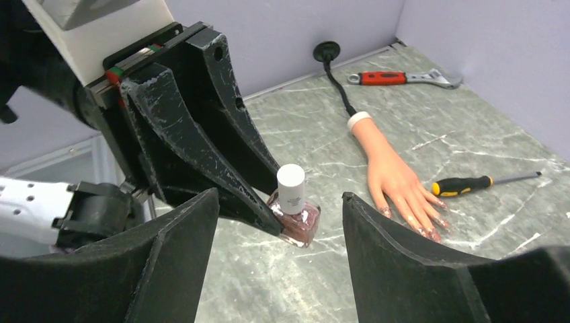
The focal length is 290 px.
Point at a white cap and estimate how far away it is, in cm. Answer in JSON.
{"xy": [290, 173], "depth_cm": 16.3}
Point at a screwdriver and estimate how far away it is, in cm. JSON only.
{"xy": [452, 186], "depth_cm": 47.9}
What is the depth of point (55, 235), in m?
0.333
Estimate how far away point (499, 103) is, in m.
0.606
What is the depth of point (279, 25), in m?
0.635
